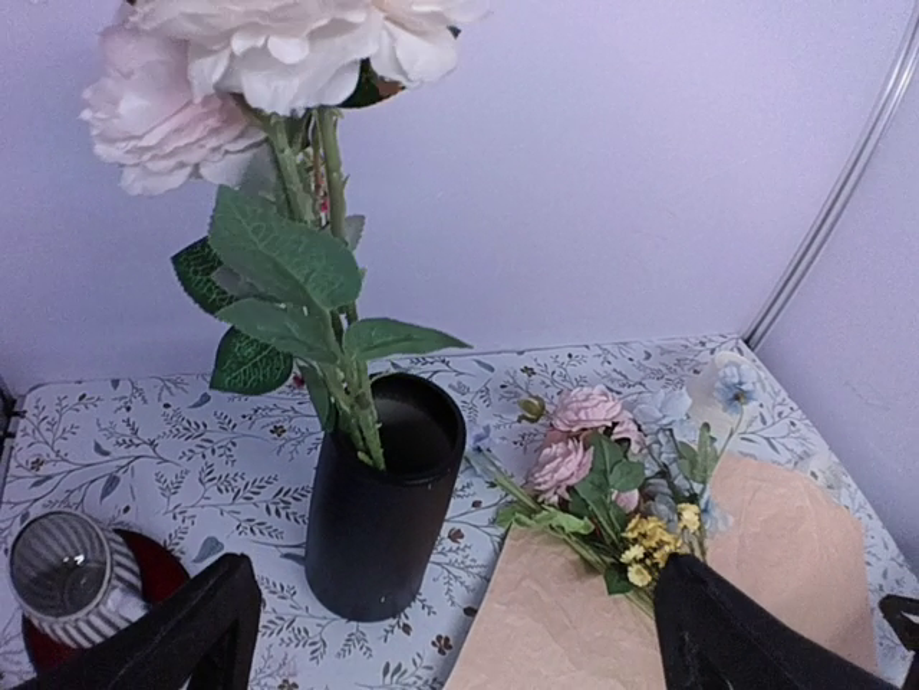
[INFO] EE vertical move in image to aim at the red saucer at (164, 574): Down.
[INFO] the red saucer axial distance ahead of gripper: 13.5 cm.
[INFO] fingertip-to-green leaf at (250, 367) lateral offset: 7.6 cm left.
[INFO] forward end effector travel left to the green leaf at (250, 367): 8.7 cm.
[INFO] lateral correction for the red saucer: 22.9 cm left.
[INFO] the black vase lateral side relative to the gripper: Left.
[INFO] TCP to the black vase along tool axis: 11.0 cm.
